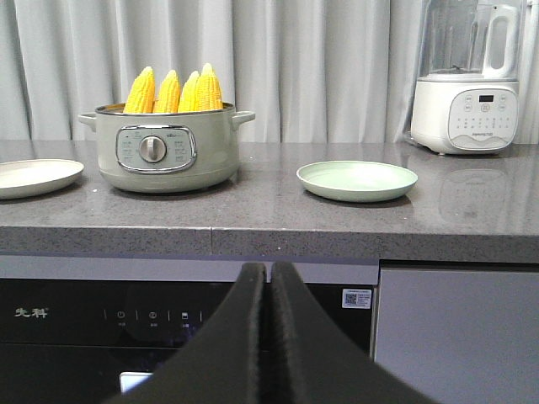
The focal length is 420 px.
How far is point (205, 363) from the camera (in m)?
0.07
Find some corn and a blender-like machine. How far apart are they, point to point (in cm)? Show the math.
Corn: at (174, 92), depth ≈ 81.1 cm
Blender-like machine: at (467, 80), depth ≈ 91.4 cm
Offset in the image plane ≈ 61.3 cm
Depth offset = 91.4 − 81.1 = 10.3 cm
Total distance = √(offset in the image plane² + depth offset²) = √(61.3² + 10.3²) = 62.2 cm
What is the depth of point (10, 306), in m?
0.63
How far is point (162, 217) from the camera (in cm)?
59.8
